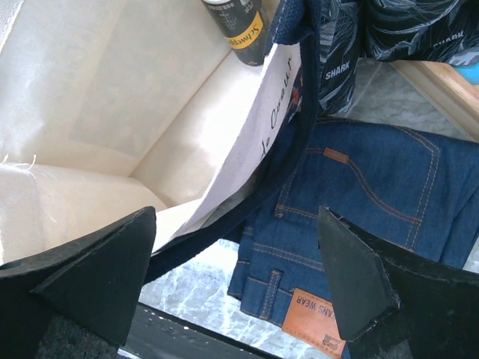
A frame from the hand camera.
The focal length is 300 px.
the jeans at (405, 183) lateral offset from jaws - Right by 18.0 cm
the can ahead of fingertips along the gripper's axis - 23.8 cm
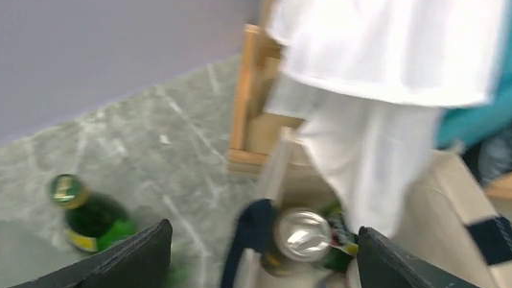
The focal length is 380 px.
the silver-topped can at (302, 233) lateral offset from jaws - Right by 2.7 cm
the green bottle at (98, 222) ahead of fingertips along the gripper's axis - 11.7 cm
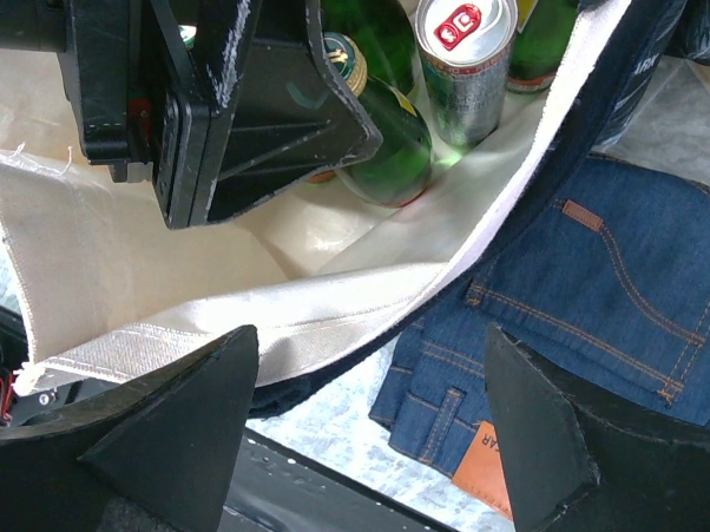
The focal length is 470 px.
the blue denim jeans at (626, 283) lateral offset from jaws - Right by 17.0 cm
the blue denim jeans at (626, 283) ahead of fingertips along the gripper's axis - 12.1 cm
